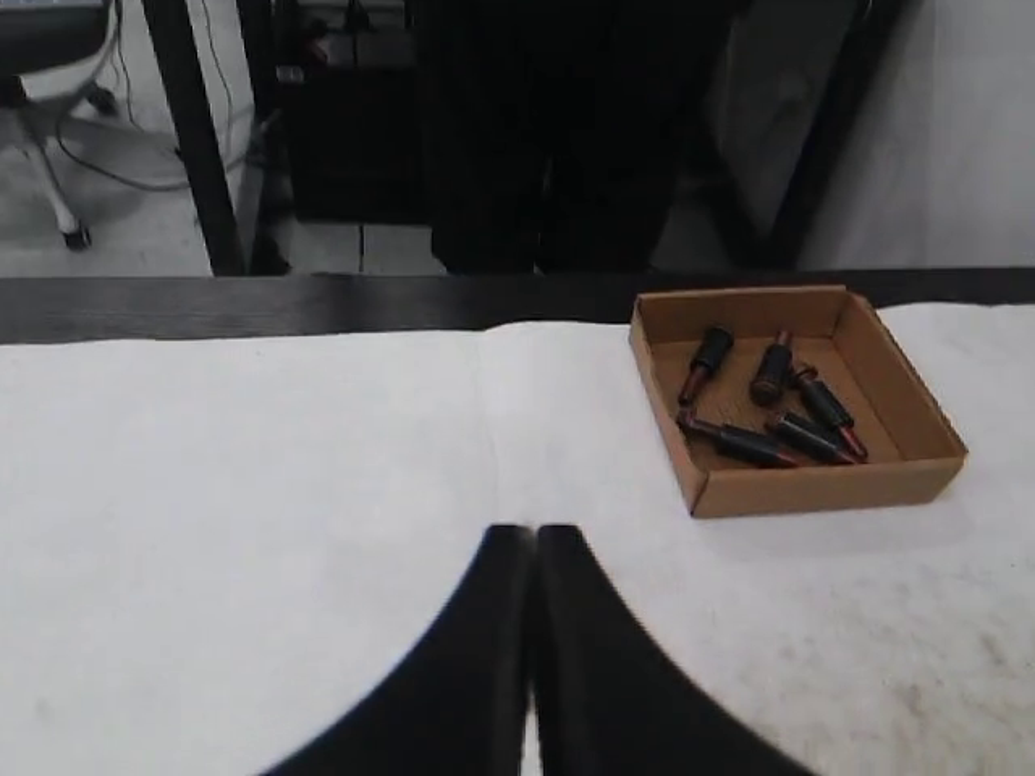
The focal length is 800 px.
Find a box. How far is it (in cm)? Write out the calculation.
Position in the image: (825, 487)
Edges: (652, 408), (928, 389)
Span in the image = sqrt((928 - 652)^2 + (408 - 389)^2) = 277 px
True span: about 16.8 cm
Distance = focal length * true span / span in the image = 800 * 16.8 / 277 = 48.5 cm
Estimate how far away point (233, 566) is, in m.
0.413
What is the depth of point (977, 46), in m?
1.105
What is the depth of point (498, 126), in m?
0.912
